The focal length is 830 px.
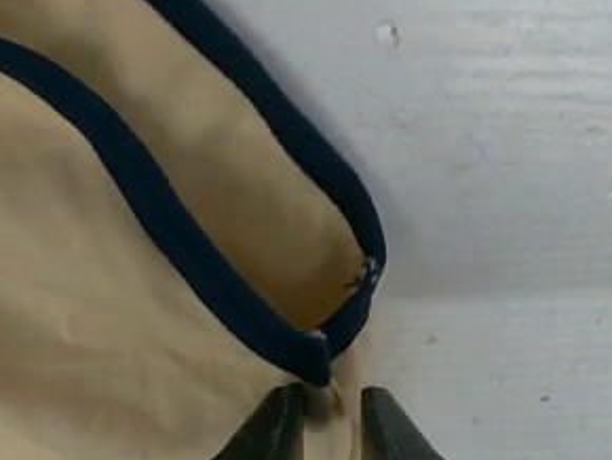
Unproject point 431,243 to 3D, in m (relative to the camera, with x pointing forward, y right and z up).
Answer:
(0.165, 0.025, -0.003)

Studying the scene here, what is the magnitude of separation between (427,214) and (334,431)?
47 millimetres

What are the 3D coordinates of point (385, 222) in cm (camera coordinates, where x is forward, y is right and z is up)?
(16.3, 1.6, 0.1)

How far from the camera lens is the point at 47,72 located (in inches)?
5.64

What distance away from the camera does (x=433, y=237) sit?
16.4 cm

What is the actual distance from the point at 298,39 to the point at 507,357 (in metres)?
0.082

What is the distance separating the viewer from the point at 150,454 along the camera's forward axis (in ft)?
0.570

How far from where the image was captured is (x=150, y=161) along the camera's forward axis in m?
0.149

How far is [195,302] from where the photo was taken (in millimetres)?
157

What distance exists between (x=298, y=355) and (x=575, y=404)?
2.79 inches

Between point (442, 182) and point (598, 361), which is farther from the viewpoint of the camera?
point (598, 361)

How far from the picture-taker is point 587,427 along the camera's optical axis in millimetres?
188

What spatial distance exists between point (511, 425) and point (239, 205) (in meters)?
0.084

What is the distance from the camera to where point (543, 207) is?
16.1cm

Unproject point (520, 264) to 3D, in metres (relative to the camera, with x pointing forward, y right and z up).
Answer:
(0.167, 0.044, -0.007)

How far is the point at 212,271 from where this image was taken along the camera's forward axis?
0.152 m

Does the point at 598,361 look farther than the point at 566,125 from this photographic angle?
Yes

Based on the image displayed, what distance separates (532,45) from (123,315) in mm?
91

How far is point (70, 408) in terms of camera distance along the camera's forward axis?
6.78 inches

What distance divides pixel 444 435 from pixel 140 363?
0.072m
